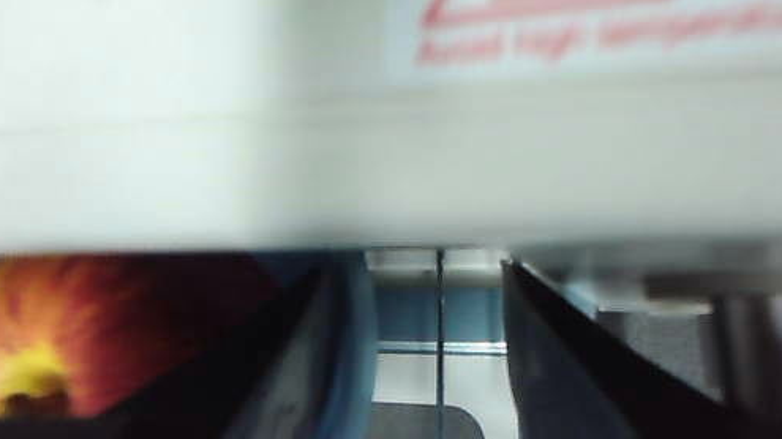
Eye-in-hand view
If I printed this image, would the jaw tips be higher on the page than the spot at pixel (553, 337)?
Yes.
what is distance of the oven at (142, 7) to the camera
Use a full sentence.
The distance between the lens and the oven at (142, 7) is 3.1 inches.
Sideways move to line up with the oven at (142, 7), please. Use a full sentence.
The sideways correction needed to align the end effector with the oven at (142, 7) is 1.2 inches left.
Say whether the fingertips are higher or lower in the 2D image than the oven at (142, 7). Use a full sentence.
The fingertips are lower in the 2D image.
